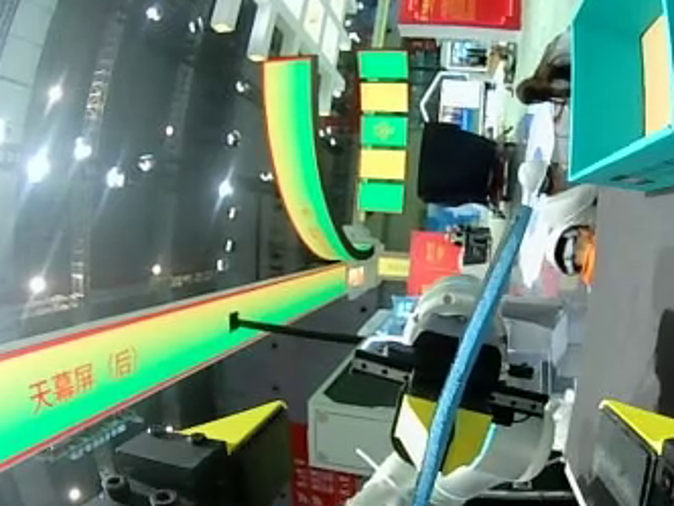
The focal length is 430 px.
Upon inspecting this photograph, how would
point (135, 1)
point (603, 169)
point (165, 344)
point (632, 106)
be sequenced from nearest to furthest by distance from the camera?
point (603, 169) < point (632, 106) < point (135, 1) < point (165, 344)

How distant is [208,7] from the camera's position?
6.210 metres

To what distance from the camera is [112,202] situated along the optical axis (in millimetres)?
5536

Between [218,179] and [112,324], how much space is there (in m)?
3.112

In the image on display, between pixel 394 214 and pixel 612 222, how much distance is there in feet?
25.048

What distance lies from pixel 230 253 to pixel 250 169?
1571mm

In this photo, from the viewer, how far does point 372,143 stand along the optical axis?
808.9cm

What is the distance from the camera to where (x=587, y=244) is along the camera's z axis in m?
1.298

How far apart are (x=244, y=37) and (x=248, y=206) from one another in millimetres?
3138

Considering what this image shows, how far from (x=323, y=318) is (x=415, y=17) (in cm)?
612.1

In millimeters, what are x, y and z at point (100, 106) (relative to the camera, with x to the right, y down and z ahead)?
(-3363, -1923, 5048)

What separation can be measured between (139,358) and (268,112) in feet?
15.502

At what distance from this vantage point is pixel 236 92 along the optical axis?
7.254 metres

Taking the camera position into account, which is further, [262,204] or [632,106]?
[262,204]

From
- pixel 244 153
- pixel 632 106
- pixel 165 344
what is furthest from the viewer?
pixel 244 153

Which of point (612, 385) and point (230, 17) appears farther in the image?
point (230, 17)

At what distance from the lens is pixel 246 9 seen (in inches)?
273.92

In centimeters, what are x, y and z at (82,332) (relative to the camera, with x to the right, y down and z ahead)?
(-352.9, 101.2, 504.7)

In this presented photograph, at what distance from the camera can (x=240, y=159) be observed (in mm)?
7695

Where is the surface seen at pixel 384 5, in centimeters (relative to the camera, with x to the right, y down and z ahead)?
(71.8, -509.6, 783.7)

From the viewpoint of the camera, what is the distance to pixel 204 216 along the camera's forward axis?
7.184 meters

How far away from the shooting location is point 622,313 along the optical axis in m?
0.634

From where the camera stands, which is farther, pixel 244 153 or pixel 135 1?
pixel 244 153
